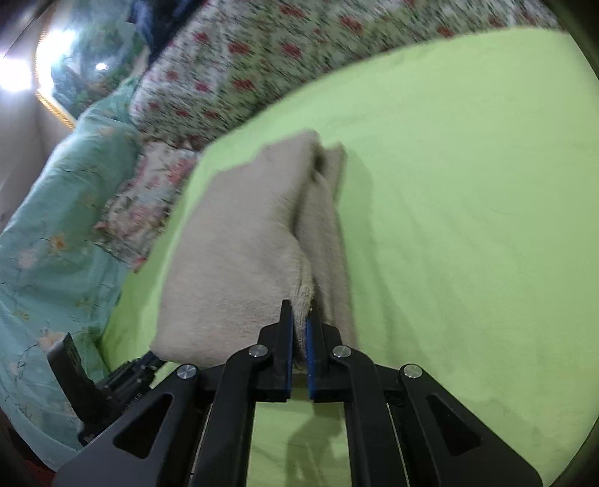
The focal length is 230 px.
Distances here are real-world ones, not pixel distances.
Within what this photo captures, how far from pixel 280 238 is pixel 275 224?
0.059 feet

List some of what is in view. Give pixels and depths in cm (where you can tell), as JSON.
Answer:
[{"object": "garment", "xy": [243, 244], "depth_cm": 18.4}, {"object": "teal cover", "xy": [56, 225]}]

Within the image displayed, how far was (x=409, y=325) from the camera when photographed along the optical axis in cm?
13.5

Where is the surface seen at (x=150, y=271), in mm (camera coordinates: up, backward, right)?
(-58, -509, -377)

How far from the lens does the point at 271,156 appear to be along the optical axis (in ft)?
0.862

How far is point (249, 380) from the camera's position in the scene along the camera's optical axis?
0.204ft

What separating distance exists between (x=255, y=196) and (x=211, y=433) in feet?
0.692

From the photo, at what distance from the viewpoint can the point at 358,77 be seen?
1.080 ft

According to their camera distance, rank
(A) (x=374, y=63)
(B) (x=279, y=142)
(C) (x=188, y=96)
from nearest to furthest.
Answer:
(B) (x=279, y=142)
(A) (x=374, y=63)
(C) (x=188, y=96)

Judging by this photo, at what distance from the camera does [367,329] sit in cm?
15.2

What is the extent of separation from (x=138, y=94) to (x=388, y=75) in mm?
752

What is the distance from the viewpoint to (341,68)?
373 millimetres

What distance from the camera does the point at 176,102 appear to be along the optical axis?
0.499m

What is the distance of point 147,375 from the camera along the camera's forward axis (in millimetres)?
184

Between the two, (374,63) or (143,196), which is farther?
(143,196)

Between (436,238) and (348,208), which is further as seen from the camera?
(348,208)

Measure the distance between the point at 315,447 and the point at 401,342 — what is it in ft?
0.324

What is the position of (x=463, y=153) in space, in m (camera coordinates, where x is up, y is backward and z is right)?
(0.090, -0.163, 0.157)
